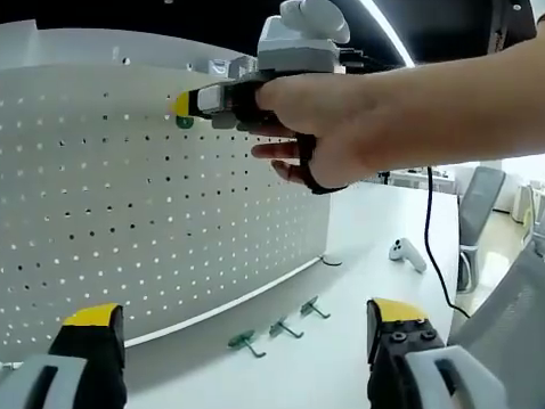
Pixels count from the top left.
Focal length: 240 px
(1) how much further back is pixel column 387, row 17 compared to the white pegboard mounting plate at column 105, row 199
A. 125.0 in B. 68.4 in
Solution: B.
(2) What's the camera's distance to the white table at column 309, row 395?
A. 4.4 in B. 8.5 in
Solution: B.
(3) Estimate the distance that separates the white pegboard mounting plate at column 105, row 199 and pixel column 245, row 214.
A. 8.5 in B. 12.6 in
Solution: A.
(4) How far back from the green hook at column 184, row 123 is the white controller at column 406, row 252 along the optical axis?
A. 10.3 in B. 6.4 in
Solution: A.
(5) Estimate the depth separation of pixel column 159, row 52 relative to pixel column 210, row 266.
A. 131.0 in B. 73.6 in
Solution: B.
